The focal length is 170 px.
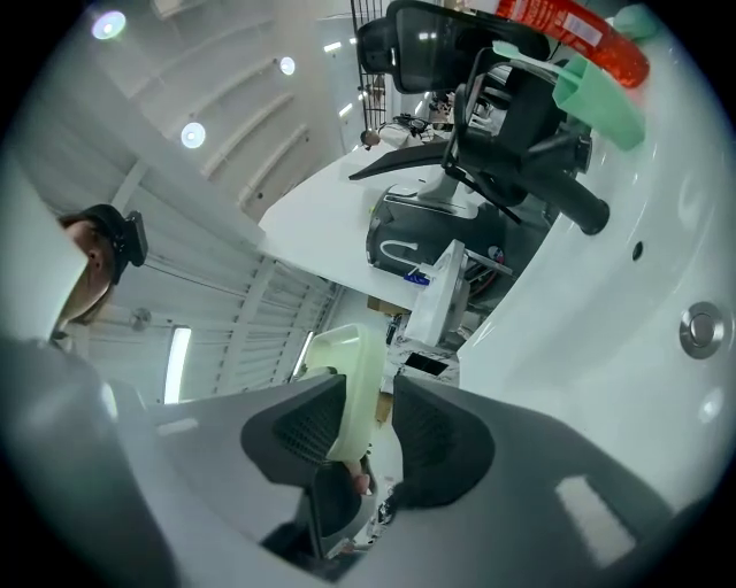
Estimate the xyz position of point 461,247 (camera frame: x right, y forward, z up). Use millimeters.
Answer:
(398, 697, 189)

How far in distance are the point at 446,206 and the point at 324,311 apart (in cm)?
441.6

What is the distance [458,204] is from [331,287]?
387.2 cm

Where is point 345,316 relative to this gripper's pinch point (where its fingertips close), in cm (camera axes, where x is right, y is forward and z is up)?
(-72.6, 484.3, -69.7)

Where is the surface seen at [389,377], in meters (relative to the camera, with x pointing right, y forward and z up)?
(0.505, 4.443, -2.382)

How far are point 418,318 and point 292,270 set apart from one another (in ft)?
7.555

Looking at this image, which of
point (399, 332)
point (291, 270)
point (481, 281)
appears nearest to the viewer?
point (481, 281)

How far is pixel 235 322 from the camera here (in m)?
2.070

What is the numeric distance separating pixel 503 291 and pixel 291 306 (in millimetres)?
3552

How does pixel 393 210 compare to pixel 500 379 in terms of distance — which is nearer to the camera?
pixel 500 379

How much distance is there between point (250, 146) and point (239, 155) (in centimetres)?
44.0

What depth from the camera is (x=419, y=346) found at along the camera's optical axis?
1.622 m

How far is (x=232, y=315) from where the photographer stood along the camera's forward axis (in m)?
2.003

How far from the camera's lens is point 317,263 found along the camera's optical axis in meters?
1.717

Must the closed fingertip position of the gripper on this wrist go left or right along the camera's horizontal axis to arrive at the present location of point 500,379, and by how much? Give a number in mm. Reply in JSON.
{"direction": "right", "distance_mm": 184}

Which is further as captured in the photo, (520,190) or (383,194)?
(383,194)

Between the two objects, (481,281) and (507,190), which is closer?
(507,190)

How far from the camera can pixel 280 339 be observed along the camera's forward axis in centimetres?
340.5

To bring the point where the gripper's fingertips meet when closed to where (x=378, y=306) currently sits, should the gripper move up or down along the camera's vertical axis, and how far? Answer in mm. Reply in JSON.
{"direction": "down", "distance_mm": 190}

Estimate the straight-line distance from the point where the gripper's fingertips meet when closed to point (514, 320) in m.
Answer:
0.243

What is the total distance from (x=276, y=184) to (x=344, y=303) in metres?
4.682

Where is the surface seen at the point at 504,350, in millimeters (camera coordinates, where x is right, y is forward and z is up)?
(195, 210, -88)

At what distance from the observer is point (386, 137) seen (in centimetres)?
166.3

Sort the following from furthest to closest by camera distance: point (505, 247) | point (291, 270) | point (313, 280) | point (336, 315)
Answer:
point (336, 315) > point (313, 280) > point (291, 270) > point (505, 247)

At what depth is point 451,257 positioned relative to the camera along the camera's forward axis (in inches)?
27.59

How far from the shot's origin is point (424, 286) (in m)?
1.206

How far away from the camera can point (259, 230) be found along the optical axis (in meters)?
1.717
